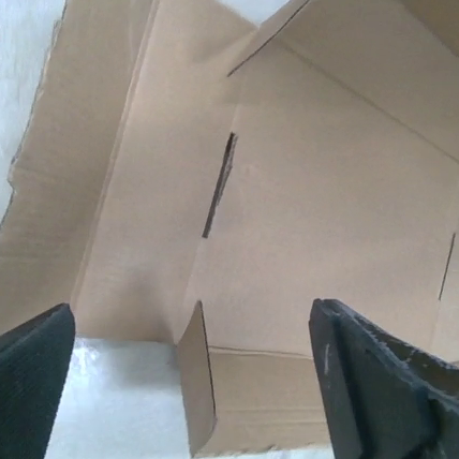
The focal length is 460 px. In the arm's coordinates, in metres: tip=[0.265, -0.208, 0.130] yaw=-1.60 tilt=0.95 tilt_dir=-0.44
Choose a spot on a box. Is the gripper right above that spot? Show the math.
Box: pixel (335, 152)
Where the gripper would land: (112, 278)
Gap right in the image ≈ 0.149 m
Gap up in the image ≈ 0.076 m
Image right, in the arm's axes = (cos(yaw), sin(yaw)) = (cos(-1.60), sin(-1.60)) = (-0.029, -1.000)
Image up, in the arm's axes = (-sin(yaw), cos(yaw)) = (1.000, -0.029)
Move = gap right × image right + gap up × image up = 0.149 × (-0.029, -1.000) + 0.076 × (1.000, -0.029) = (0.072, -0.151) m
Goal = tip + move = (0.265, -0.208) + (0.072, -0.151) = (0.337, -0.359) m
Length of the move = √(0.072² + (-0.151)²) = 0.167 m
Lined up (within 0.02 m)? 0.167 ≥ 0.02, so no
